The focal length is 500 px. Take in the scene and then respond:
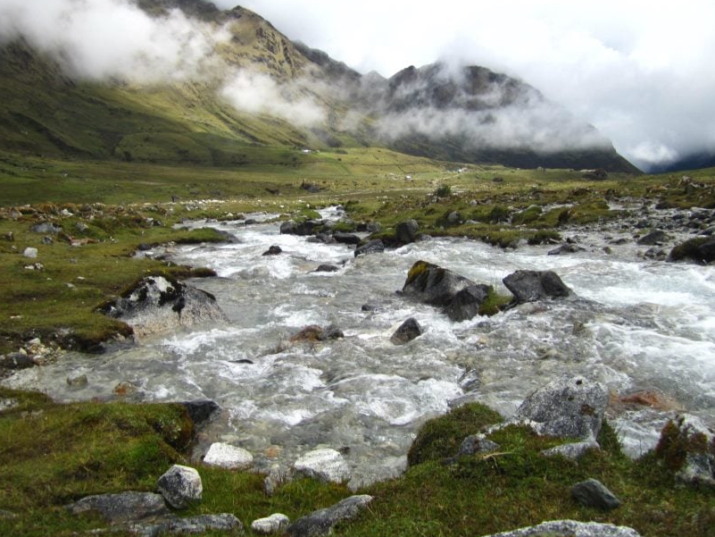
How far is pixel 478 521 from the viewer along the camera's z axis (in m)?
9.32

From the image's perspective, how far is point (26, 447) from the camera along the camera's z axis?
43.3ft

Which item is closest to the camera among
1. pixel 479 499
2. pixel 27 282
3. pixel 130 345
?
pixel 479 499

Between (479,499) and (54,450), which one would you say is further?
(54,450)

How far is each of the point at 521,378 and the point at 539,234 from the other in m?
34.0

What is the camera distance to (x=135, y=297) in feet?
89.2

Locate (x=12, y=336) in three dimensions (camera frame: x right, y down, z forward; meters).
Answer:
(-15.55, 3.07, 21.82)

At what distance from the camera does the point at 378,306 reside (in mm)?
32159

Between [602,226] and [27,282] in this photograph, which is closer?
[27,282]

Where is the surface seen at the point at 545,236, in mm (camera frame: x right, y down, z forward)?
(18635, -3207, 50329)

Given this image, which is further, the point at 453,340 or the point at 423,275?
the point at 423,275

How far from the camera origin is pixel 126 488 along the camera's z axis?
10860 millimetres

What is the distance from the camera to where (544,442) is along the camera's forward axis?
37.0ft

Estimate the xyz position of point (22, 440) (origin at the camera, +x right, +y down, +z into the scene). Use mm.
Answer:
(-9360, 4819, 13612)

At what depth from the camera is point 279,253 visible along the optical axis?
168 feet

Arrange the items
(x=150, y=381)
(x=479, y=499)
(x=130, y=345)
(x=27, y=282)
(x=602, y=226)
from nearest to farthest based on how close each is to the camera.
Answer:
(x=479, y=499)
(x=150, y=381)
(x=130, y=345)
(x=27, y=282)
(x=602, y=226)

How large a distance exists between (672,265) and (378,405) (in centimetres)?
2782

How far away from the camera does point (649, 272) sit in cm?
3438

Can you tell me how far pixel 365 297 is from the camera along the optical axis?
112 ft

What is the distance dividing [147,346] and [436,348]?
13.8 meters

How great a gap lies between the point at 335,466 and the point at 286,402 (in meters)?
5.51

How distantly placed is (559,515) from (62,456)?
447 inches

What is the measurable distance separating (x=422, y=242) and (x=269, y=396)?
37.4 metres
